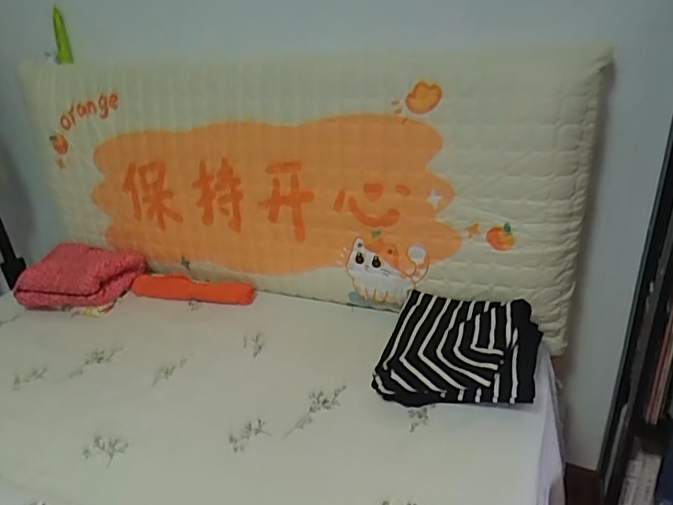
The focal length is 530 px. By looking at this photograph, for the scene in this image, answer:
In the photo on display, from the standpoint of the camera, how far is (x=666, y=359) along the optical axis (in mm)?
1002

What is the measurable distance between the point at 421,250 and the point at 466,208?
145 millimetres

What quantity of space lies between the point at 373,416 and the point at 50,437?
0.639 meters

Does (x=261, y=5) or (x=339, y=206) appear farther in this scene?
(x=339, y=206)

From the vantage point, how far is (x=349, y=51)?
102.3 cm

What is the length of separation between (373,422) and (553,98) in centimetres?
67.3

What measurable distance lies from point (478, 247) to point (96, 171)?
1.087 metres

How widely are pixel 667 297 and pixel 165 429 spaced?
3.159ft

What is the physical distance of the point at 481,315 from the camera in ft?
3.510

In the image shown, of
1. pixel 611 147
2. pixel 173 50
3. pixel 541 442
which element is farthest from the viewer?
pixel 173 50

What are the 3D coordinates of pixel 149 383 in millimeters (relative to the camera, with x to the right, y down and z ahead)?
(-413, 288, 1162)

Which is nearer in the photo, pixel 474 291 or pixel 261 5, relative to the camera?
pixel 261 5

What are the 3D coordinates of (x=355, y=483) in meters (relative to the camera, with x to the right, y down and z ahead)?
(0.032, 0.388, 0.885)

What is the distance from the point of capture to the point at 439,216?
1126 mm

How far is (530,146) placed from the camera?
982mm

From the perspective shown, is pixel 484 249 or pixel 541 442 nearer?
pixel 541 442

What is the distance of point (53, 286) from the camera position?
4.655 feet

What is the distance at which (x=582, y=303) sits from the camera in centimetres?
119.2

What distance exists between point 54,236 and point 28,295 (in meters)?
0.493

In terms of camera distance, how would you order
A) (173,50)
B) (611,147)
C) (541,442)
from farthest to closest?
1. (173,50)
2. (611,147)
3. (541,442)

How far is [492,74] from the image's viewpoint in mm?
853

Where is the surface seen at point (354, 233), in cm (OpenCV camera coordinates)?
(4.3, -4.4, 123.3)

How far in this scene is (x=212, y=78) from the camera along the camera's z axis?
1284mm
